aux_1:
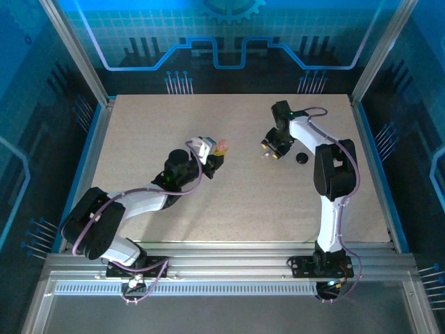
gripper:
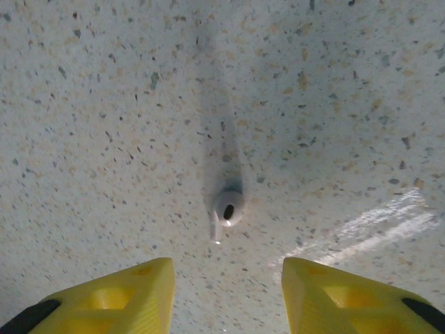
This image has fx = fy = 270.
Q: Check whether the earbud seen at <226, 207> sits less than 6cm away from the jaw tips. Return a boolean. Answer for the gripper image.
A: true
